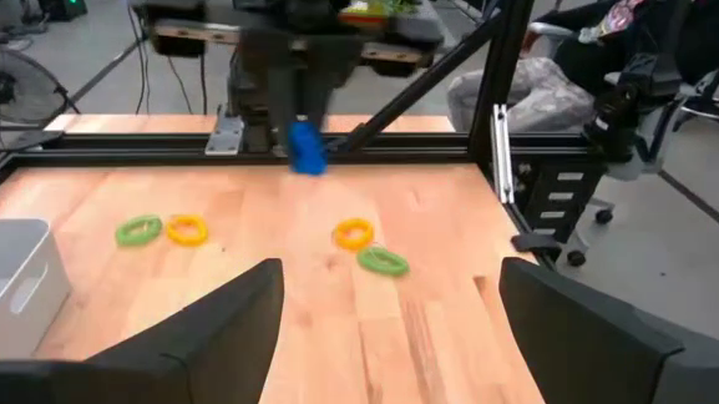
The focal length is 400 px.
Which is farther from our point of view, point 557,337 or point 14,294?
point 14,294

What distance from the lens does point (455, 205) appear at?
0.583 m

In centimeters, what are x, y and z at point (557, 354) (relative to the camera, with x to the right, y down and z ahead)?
(4.0, 3.1, 8.2)

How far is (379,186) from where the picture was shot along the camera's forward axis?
60.9cm

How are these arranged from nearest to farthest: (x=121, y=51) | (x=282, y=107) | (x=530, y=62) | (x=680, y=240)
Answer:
(x=282, y=107)
(x=530, y=62)
(x=680, y=240)
(x=121, y=51)

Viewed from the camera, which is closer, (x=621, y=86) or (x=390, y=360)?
(x=390, y=360)

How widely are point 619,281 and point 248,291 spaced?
1.920 m

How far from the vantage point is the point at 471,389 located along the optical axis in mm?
363

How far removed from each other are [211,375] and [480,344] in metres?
0.381

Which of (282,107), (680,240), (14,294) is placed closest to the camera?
(282,107)

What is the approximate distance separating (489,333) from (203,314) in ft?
1.285

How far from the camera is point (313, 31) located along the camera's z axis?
241mm

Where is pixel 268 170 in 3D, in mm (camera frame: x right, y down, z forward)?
(-142, -49, 625)

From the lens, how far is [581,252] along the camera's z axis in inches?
65.52

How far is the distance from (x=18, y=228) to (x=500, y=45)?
0.617m

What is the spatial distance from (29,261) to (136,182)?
0.799ft

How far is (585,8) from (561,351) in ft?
6.265

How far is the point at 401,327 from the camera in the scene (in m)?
0.412

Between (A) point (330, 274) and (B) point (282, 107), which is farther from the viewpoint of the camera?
(A) point (330, 274)

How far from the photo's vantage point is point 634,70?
0.622 metres

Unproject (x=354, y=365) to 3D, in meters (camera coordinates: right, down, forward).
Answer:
(-0.005, 0.152, 0.374)

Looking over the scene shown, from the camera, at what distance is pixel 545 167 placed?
2.282 feet

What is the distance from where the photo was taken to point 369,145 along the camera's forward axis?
67.7cm
